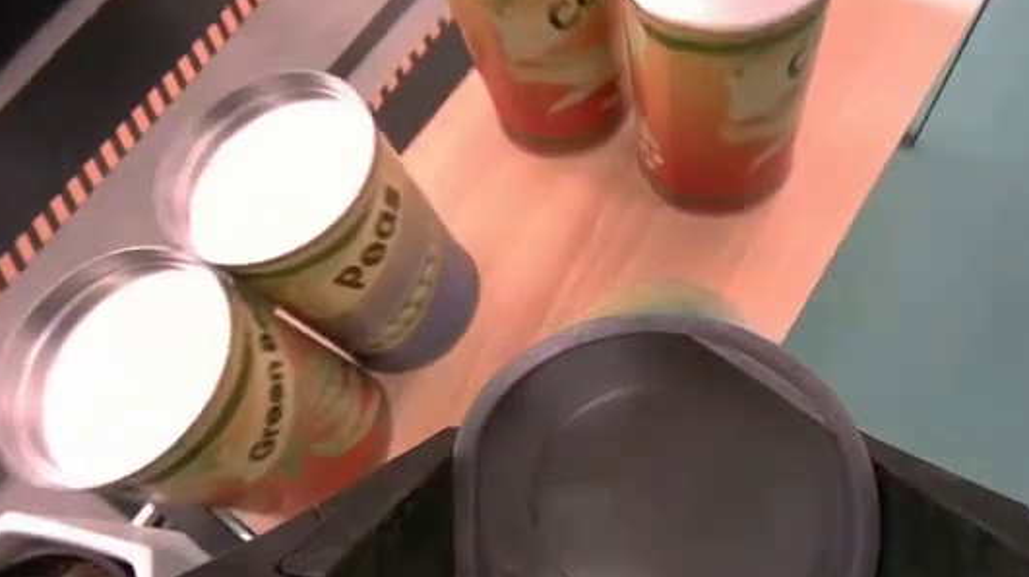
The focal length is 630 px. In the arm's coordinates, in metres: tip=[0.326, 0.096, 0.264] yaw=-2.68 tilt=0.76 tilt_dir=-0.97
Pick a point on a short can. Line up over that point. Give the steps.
Short can: pixel (719, 43)
Spot straight below the gripper: (652, 456)
Offset right in the image ≈ 0.023 m
Offset up in the image ≈ 0.125 m
Image right, in the arm's axes = (cos(yaw), sin(yaw)) = (cos(-2.68), sin(-2.68)) = (-0.895, -0.445)
Image up, in the arm's axes = (-sin(yaw), cos(yaw)) = (0.445, -0.895)
Move = offset right × image right + offset up × image up = 0.023 × (-0.895, -0.445) + 0.125 × (0.445, -0.895) = (0.035, -0.122) m
Target = tip + move = (0.326, 0.096) + (0.035, -0.122) = (0.361, -0.026) m
Distance to move = √(0.035² + (-0.122)²) = 0.127 m
Lined up before moving (within 0.02 m)? 0.127 ≥ 0.02, so no
